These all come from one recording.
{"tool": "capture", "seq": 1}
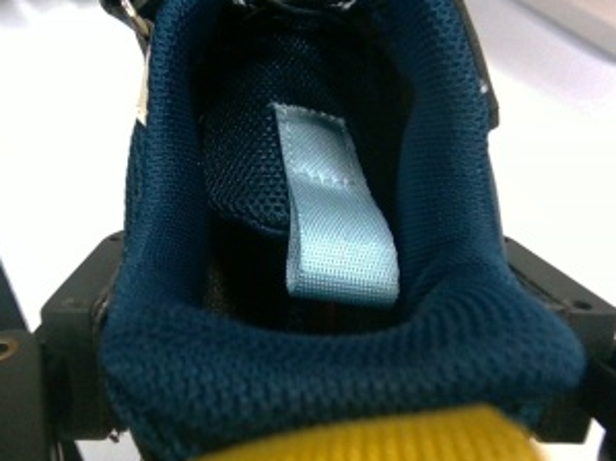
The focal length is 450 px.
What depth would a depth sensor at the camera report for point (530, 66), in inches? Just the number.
8.2

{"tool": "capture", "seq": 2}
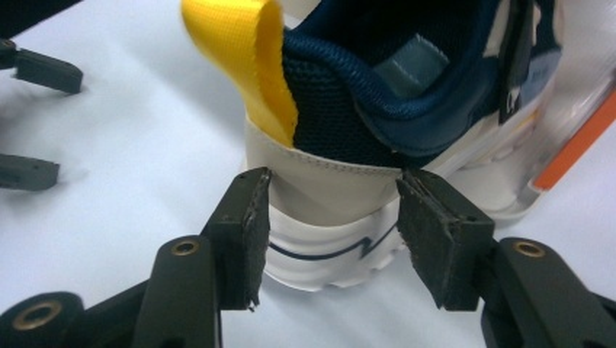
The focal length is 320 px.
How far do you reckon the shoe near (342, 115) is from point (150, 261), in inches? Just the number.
5.6

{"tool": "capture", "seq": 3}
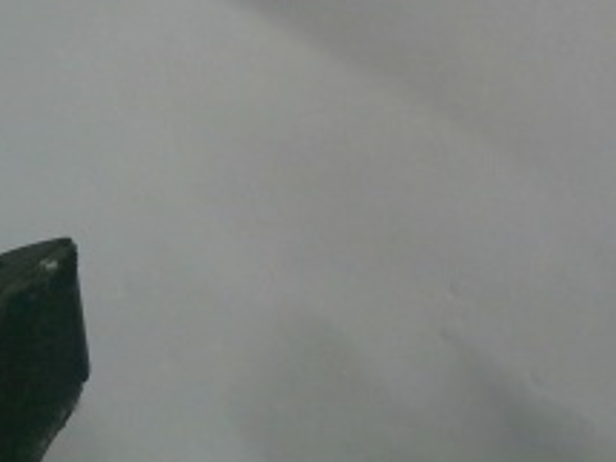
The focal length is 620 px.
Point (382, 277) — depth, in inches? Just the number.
5.5

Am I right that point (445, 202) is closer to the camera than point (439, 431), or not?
nope

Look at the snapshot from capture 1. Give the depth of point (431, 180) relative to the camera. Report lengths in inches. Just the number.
3.1

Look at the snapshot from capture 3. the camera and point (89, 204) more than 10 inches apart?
nope

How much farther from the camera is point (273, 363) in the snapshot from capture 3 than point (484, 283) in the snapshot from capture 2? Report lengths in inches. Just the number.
2.5

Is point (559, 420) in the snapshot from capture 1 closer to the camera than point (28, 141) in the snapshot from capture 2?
yep

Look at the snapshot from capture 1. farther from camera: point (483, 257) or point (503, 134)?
point (503, 134)

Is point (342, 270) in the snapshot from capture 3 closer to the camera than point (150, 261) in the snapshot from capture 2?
yep

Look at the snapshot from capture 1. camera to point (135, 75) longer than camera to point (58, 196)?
yep

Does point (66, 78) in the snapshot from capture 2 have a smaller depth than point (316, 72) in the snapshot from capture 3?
nope

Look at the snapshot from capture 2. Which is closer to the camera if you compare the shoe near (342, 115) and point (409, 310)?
shoe near (342, 115)

